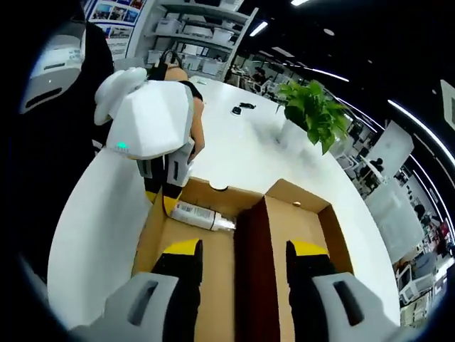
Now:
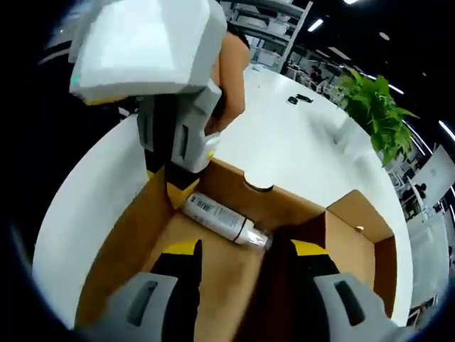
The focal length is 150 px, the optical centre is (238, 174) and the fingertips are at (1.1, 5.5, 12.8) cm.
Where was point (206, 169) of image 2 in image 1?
[185, 183]
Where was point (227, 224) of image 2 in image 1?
[203, 218]
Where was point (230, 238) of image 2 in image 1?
[207, 228]
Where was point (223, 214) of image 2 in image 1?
[200, 212]
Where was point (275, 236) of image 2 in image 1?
[237, 220]
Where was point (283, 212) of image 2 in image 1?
[238, 202]
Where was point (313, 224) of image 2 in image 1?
[259, 206]
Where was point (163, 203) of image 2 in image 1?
[162, 212]
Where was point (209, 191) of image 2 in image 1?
[187, 197]
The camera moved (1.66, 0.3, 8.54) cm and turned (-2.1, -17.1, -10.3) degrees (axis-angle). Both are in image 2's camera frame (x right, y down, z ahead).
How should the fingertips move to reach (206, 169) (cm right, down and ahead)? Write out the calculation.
Same point in image 1: (185, 183)
Lens distortion: too large to triangulate
Depth ≈ 14.4 cm
Right of the camera = (x - centre x) × depth / focal length = (206 - 238) × 14.4 / 150 = -3.1 cm
Down from the camera = (y - centre y) × depth / focal length = (169 - 174) × 14.4 / 150 = -0.5 cm
From the fingertips = (right, down, depth) - fingertips = (-3.1, -0.5, 14.4) - (1.1, 5.5, 12.8) = (-4.2, -6.0, 1.6) cm
Would closing now pinch that exact spot? no
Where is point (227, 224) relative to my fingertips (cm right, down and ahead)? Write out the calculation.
Same point in image 1: (203, 218)
Lens distortion: too large to triangulate
Depth ≈ 15.9 cm
Right of the camera ≈ -1.2 cm
Down from the camera ≈ 5.6 cm
From the fingertips = (right, down, depth) - fingertips = (-1.2, 5.6, 15.9) - (1.1, 5.5, 12.8) = (-2.3, 0.1, 3.1) cm
Would closing now pinch that exact spot? no
